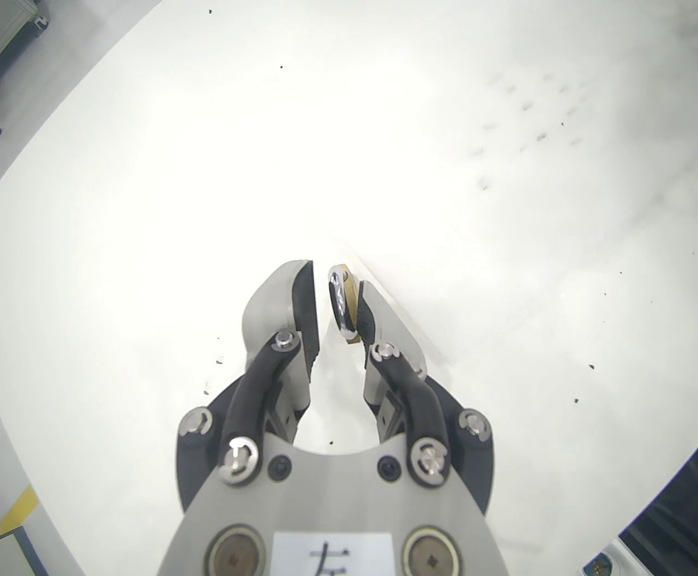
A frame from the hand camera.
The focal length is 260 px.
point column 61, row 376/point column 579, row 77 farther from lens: point column 61, row 376
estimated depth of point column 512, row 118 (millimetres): 171
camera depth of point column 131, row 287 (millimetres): 206
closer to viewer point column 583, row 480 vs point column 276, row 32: point column 583, row 480
